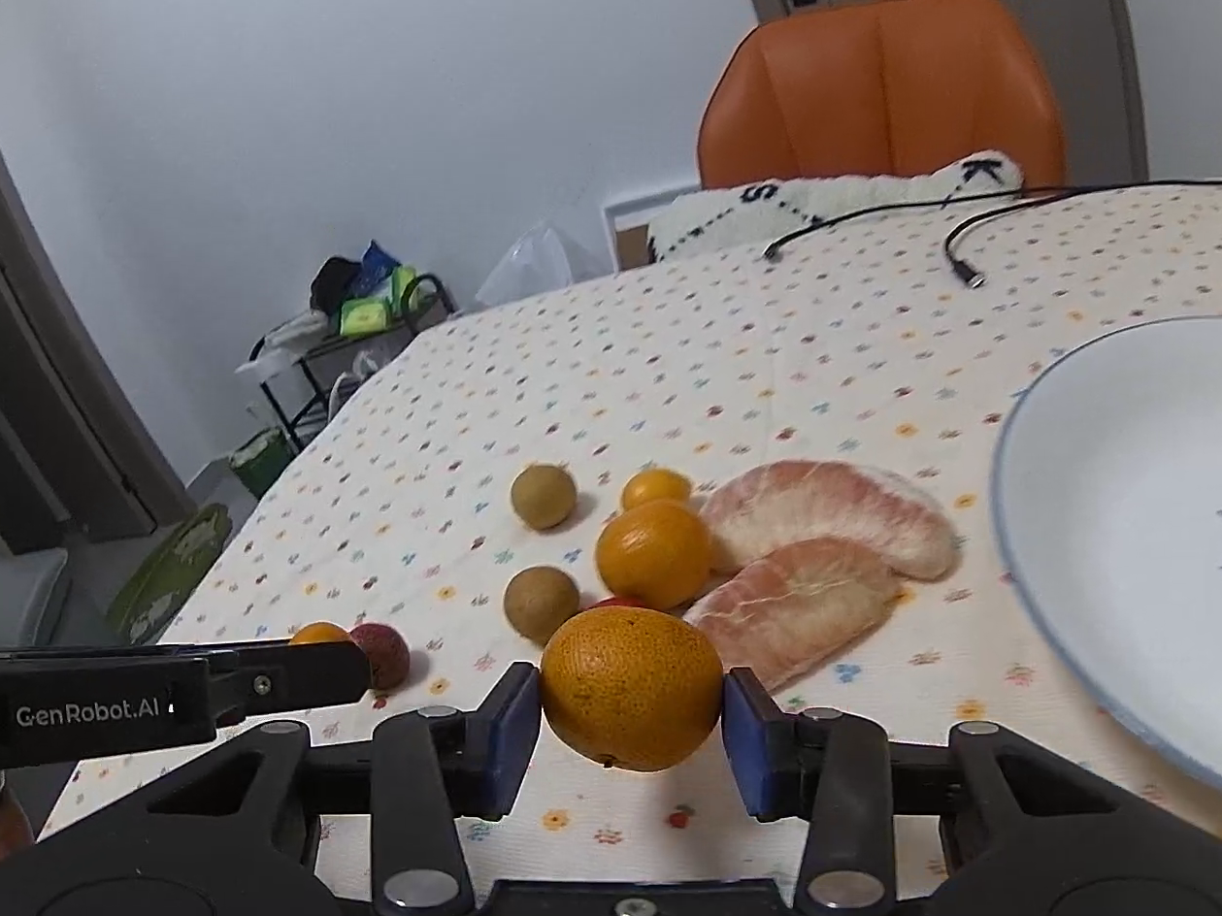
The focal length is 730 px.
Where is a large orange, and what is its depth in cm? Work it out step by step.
Pixel: (627, 678)
Endpoints: (625, 768), (635, 607)
Size in pixels = √((635 - 625)² + (768 - 607)²) = 161 px
True size ≈ 3.1 cm
Distance from the camera = focal length · true size / size in pixels = 730 · 3.1 / 161 = 14.1 cm
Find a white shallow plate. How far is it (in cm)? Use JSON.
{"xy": [1194, 476], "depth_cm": 19.4}
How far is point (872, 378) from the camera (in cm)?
31.7
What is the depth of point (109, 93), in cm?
159.7
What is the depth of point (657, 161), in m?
1.60
